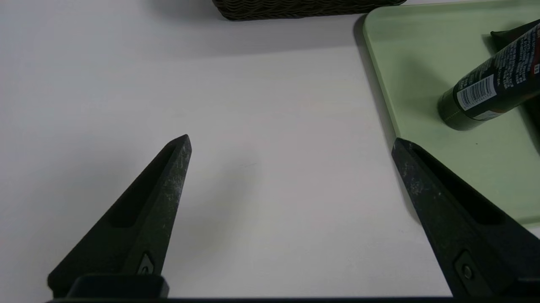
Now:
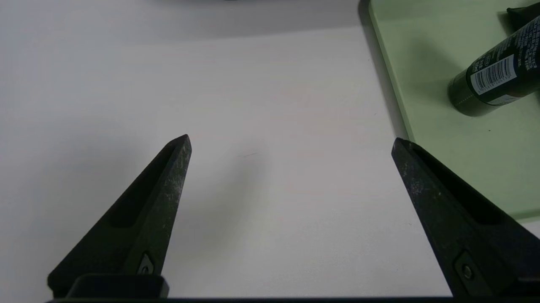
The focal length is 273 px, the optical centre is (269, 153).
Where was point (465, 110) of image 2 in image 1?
[453, 125]
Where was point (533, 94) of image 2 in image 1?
[515, 110]
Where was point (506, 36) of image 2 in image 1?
[489, 57]
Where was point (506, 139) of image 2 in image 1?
[493, 152]
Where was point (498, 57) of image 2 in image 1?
[481, 76]
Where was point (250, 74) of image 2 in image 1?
[252, 90]
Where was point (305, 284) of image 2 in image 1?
[303, 288]
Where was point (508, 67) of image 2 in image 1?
[489, 85]
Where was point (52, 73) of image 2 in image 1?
[68, 87]
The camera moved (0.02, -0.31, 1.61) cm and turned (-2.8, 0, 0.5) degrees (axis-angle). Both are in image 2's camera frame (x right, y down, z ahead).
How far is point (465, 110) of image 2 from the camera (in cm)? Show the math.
Match in image 1: (453, 125)
Lens distortion: small
Without the rotation = (453, 125) rotated by (2.8, 0, -0.5) degrees = (454, 110)
Parallax in x = 454 - 465 = -11 px
Pixels from centre = 454 - 269 = 185 px
Depth = (focal length × move right - pixels from centre × move ahead) / parallax = (273 × 0.02 - 185 × 1.61) / (-11) = (5.46 - 297.85) / (-11) = -292.39 / (-11) = 26.6 cm
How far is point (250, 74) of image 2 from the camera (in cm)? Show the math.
Match in image 1: (252, 90)
Lens distortion: small
Without the rotation = (252, 90) rotated by (2.8, 0, -0.5) degrees = (251, 76)
Parallax in y = 76 - 74 = 2 px, too small to triangulate
Depth ≈ 27.0 cm
